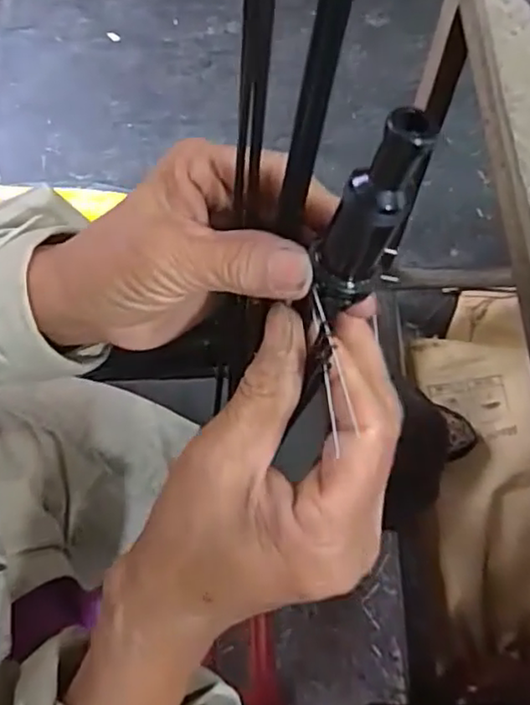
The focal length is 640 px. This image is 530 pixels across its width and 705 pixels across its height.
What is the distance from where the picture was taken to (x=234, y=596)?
0.690 feet

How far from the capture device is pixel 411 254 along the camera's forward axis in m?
1.18

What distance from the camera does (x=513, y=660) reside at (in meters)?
0.95

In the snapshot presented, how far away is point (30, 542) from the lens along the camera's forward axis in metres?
0.37

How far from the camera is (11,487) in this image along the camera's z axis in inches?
14.92

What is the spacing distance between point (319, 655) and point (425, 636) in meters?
0.17

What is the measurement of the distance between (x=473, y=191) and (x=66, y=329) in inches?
44.63

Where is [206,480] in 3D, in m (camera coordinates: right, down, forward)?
(-0.018, 0.036, 0.207)

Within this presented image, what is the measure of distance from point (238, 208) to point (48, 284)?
0.08 meters

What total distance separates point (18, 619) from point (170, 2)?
1437mm

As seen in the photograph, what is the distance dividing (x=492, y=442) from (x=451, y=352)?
14.4cm

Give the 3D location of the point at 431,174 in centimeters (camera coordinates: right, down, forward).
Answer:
(33.6, -36.6, 123.8)

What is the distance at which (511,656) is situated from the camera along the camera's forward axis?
949 mm

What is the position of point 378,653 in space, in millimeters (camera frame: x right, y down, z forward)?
(160, 405, 997)

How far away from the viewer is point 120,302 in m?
0.22

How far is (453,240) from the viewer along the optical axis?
1.19m

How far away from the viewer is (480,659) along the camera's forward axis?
0.96 m
